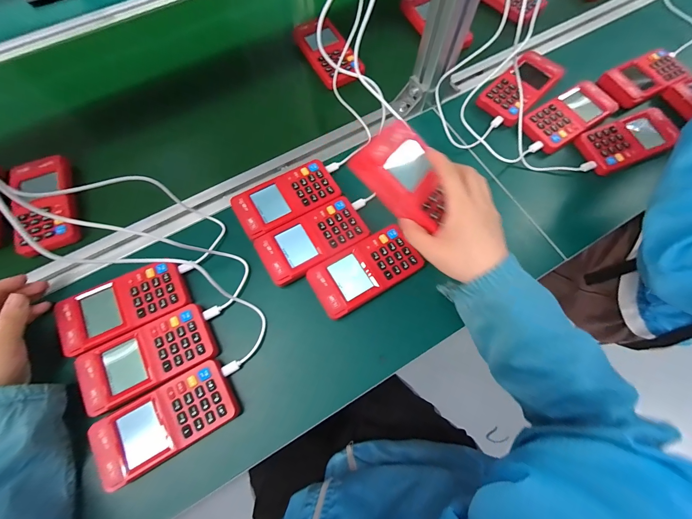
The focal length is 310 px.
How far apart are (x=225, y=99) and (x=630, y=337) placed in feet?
3.075

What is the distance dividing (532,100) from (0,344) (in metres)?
0.734

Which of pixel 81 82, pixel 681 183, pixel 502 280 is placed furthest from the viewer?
pixel 81 82

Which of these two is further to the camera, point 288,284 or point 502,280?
point 288,284

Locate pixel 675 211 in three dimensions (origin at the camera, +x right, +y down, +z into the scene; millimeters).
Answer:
(358, -53, 333)

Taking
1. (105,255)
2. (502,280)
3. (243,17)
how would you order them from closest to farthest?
(502,280), (105,255), (243,17)

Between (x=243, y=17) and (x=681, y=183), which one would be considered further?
(x=243, y=17)

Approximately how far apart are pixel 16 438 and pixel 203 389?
15.6 centimetres

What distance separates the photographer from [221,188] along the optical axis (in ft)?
1.411

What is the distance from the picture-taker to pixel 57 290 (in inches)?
14.68

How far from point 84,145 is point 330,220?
450mm

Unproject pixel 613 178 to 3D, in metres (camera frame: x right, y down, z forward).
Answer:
(0.393, -0.120, 0.450)

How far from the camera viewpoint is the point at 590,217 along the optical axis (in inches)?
17.51

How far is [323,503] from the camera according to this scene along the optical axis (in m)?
0.290

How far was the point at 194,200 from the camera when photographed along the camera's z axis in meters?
0.426

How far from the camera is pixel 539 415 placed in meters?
0.312

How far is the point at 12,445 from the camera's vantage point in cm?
27.5

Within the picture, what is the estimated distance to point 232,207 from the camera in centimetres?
40.2

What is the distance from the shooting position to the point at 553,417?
296mm

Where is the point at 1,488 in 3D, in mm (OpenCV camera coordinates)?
(-299, 198, 265)

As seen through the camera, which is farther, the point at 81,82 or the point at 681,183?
the point at 81,82

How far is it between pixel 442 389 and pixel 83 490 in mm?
720

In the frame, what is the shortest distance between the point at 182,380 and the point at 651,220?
22.12 inches
